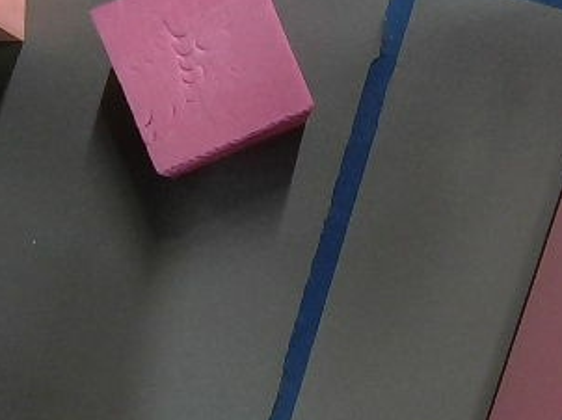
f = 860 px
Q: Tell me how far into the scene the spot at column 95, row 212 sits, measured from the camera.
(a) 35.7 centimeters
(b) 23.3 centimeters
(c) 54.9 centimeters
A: a
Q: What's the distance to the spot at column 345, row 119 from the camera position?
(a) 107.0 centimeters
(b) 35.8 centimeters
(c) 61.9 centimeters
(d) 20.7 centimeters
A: b
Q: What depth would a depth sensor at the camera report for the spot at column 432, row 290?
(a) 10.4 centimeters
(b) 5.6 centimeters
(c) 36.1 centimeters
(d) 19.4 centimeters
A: c
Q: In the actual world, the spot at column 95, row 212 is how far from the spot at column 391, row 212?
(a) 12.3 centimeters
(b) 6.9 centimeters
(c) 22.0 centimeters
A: a
